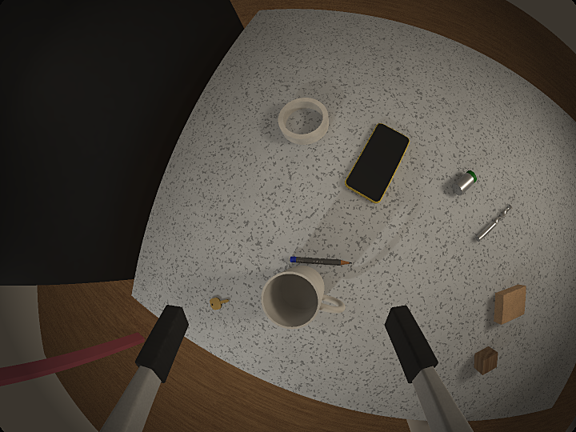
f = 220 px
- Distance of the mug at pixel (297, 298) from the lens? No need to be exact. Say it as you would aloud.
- Thirty-seven centimetres
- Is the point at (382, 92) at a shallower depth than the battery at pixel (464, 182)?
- No
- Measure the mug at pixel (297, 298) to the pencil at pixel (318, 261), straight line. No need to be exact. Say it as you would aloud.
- Eight centimetres
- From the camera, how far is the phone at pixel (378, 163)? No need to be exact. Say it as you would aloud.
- Thirty-six centimetres
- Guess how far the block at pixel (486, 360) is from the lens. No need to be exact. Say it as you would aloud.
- Twenty-three centimetres
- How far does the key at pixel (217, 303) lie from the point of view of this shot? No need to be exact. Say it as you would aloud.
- Forty centimetres
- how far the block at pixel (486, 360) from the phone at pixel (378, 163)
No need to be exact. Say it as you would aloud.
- Forty-four centimetres
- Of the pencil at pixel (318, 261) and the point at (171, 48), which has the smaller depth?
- The pencil at pixel (318, 261)
